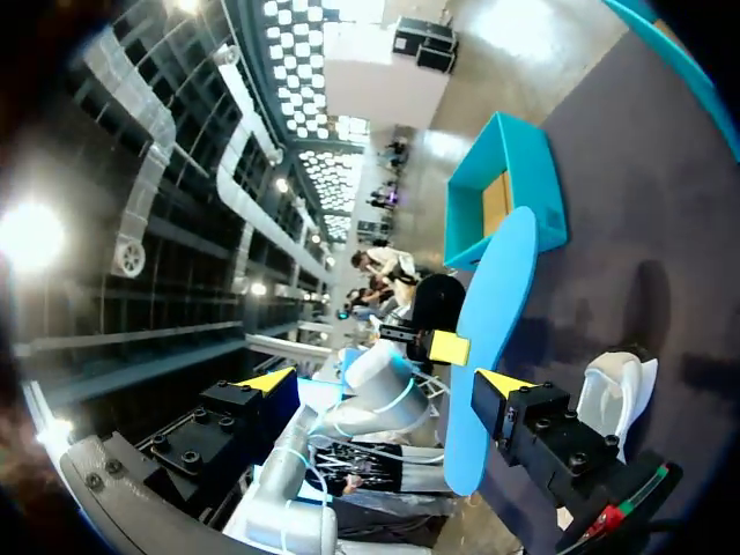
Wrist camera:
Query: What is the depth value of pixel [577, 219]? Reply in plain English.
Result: In camera coordinates, pixel [577, 219] has a depth of 1.1 feet.
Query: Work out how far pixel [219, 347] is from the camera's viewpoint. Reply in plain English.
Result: Pixel [219, 347] appears at a camera distance of 16.5 feet.
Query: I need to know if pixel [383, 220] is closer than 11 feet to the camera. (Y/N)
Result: N
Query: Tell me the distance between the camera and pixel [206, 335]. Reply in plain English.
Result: By my estimate, pixel [206, 335] is 15.8 feet from the camera.
